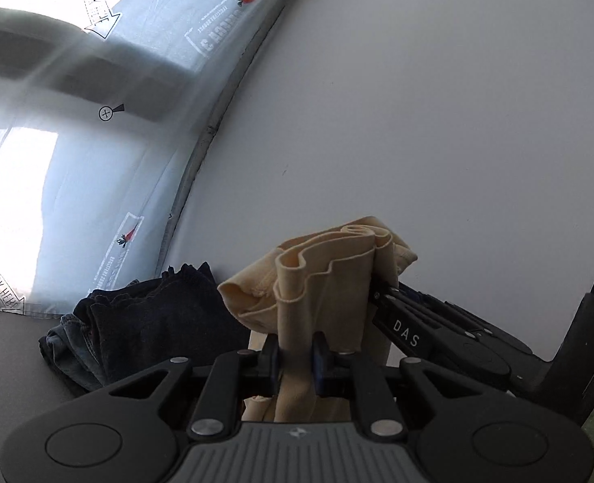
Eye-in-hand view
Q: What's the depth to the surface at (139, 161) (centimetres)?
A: Approx. 52 cm.
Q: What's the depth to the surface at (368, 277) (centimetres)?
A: Approx. 17 cm.
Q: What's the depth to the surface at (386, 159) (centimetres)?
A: Approx. 39 cm.
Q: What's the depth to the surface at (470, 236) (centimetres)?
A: Approx. 31 cm.
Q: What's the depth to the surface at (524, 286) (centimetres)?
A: Approx. 26 cm.
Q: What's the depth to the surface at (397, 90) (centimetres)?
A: Approx. 38 cm.
